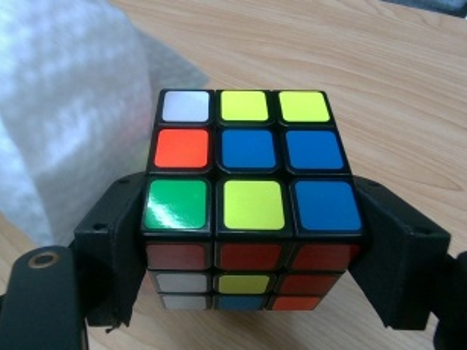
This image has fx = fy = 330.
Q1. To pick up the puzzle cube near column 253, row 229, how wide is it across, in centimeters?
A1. 4.8cm

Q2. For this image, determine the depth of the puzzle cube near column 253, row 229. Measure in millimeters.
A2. 69mm

